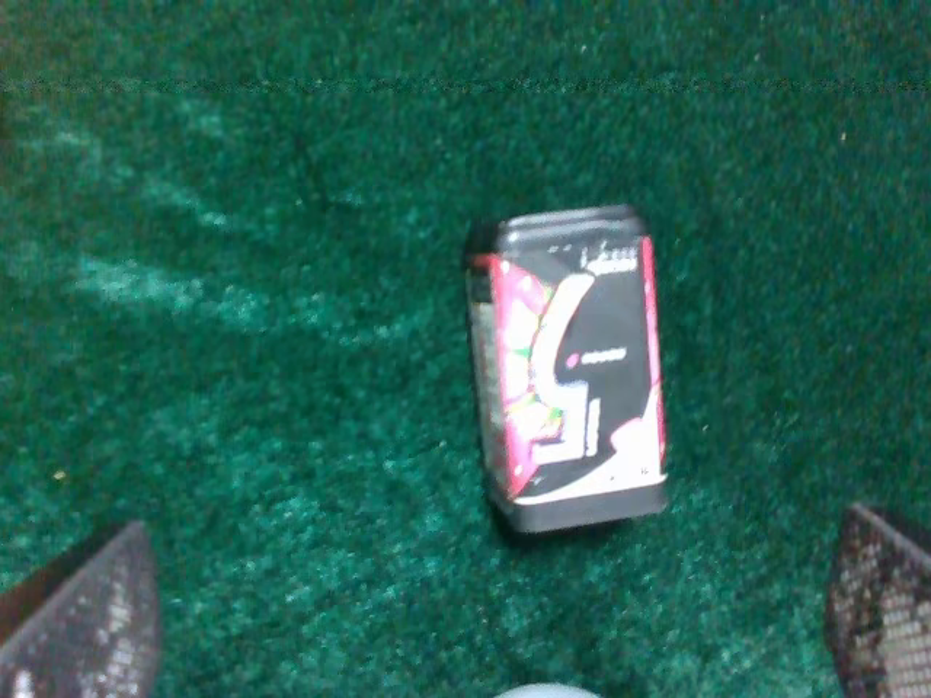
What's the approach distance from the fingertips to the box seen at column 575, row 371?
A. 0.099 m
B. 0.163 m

A

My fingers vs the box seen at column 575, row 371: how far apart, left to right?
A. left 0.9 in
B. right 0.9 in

B

